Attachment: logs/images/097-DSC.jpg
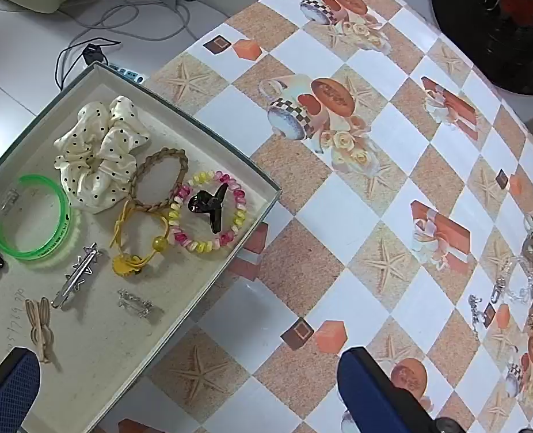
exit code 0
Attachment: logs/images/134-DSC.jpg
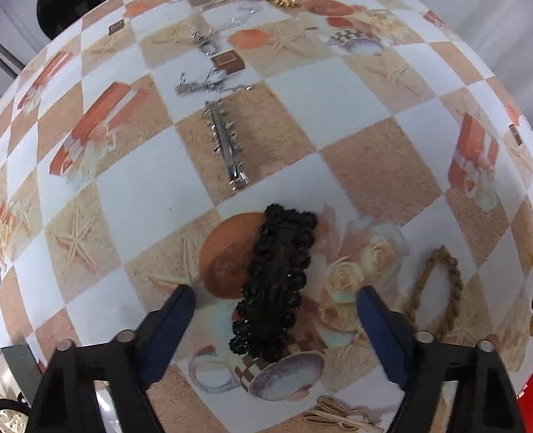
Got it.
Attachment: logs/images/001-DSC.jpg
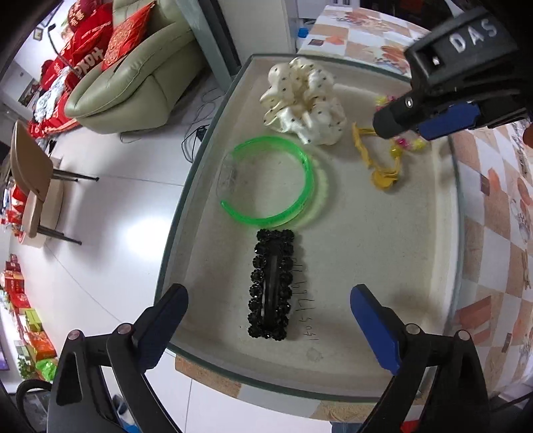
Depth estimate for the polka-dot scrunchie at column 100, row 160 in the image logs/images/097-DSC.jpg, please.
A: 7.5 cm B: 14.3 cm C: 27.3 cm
C
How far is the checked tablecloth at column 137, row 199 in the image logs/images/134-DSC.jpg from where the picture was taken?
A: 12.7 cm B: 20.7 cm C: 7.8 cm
A
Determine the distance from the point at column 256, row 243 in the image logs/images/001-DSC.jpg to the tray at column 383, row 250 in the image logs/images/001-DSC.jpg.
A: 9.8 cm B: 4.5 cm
A
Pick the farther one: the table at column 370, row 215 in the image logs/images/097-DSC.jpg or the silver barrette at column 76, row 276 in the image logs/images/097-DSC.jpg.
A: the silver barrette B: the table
B
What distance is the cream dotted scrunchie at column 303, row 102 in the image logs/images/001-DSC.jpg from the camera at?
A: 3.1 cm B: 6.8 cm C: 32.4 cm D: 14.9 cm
D
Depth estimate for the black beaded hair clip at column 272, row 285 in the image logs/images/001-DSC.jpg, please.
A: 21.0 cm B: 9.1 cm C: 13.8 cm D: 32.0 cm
C
